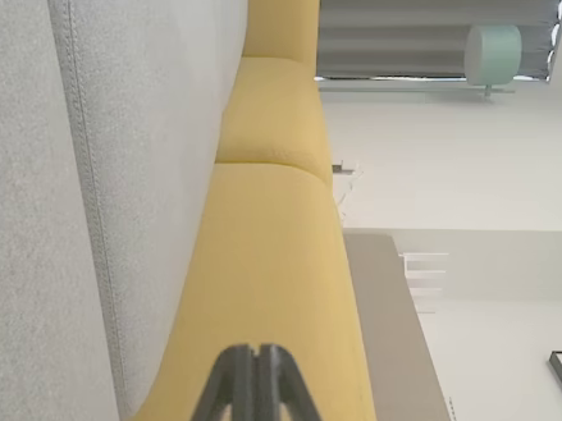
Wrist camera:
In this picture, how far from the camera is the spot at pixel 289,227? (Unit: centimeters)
138.5

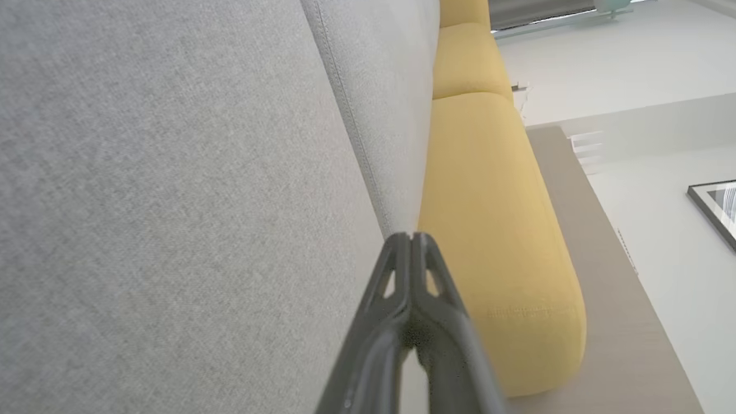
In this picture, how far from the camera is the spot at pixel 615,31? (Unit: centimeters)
265.3

